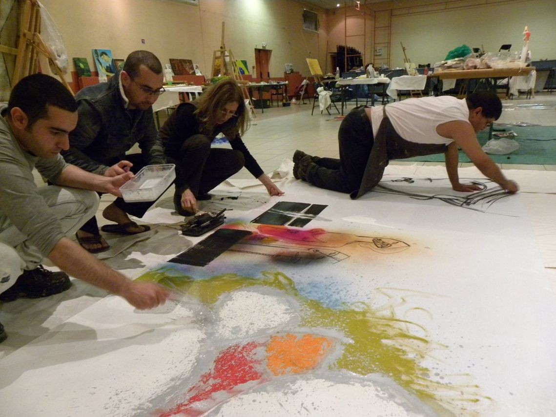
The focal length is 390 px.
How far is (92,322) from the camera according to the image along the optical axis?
1292 millimetres

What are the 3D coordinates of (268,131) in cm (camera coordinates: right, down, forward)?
(-15, -119, 600)

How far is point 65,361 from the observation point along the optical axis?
112 cm

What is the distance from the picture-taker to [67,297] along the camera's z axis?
1.48 meters

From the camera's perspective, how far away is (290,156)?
3.88 metres

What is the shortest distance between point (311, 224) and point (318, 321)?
834 mm

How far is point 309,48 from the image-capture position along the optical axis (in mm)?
14180

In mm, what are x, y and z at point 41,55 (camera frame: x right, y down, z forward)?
(-2447, -1580, 4008)

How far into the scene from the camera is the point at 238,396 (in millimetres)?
956

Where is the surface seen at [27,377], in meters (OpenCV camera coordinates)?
(-0.69, 0.46, 1.06)

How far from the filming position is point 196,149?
2.15m

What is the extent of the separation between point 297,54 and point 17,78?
11606mm

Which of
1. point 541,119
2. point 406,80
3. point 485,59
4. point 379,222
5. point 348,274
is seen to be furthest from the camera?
point 406,80

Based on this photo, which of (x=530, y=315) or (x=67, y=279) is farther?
(x=67, y=279)

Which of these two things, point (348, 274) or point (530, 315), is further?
point (348, 274)

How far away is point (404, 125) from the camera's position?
2.19 m

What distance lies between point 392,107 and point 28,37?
9.73ft

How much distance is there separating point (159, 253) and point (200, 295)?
0.48 m

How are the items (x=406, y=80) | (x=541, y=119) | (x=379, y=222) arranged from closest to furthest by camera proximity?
(x=379, y=222)
(x=541, y=119)
(x=406, y=80)

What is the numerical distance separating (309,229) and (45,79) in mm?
1276

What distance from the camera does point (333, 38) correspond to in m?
15.4

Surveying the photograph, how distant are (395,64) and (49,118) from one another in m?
14.4

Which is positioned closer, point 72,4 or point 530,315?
point 530,315
